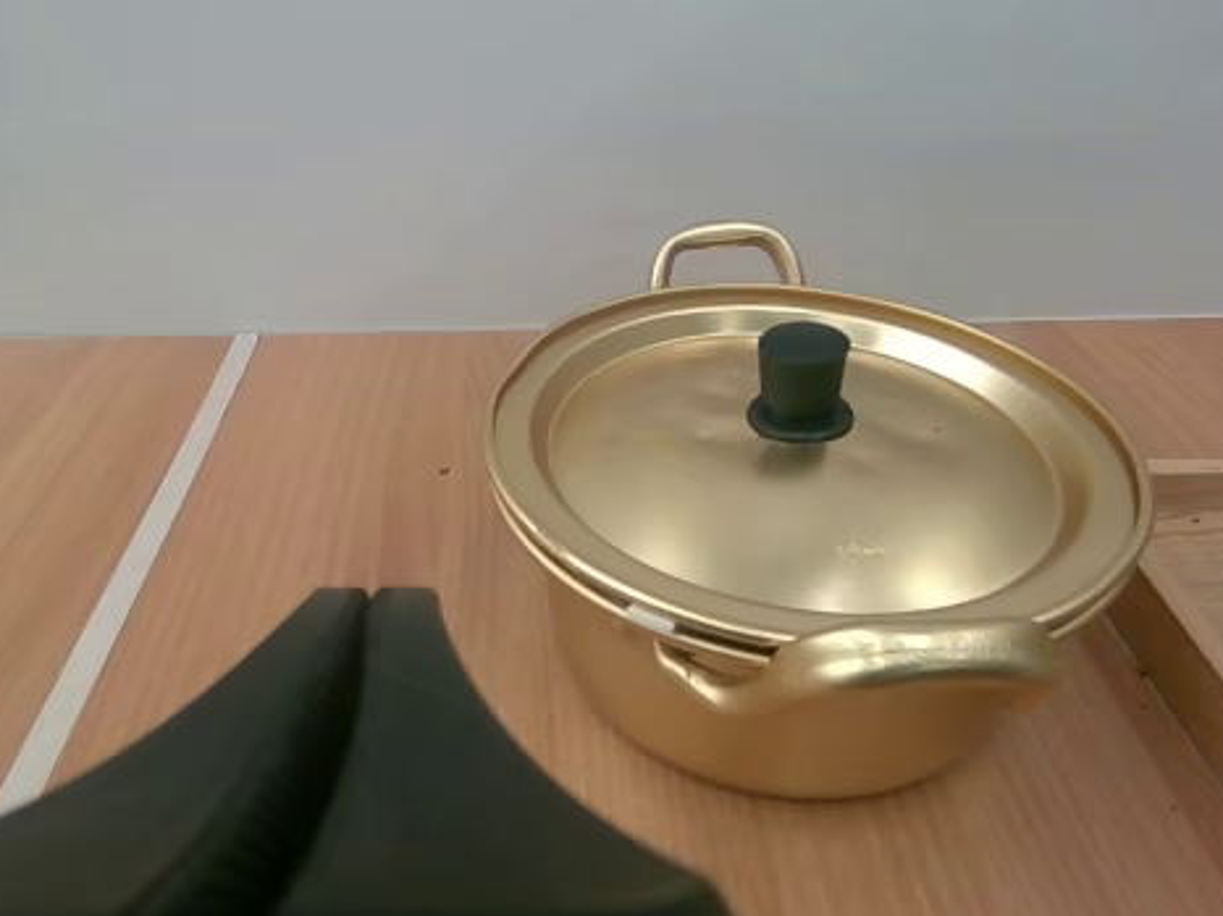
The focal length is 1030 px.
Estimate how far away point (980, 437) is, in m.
0.27
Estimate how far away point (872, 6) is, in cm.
40.7
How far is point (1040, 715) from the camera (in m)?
0.28
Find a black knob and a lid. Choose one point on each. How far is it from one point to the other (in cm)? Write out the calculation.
Black knob: pixel (799, 405), depth ≈ 26.5 cm
Lid: pixel (759, 468), depth ≈ 25.9 cm
Difference across the image ≈ 2.0 cm
Depth difference = 26.5 - 25.9 = 0.6 cm
Straight-line distance = sqrt(difference across the image^2 + depth difference^2) = sqrt(2.0^2 + 0.6^2) = 2.1 cm
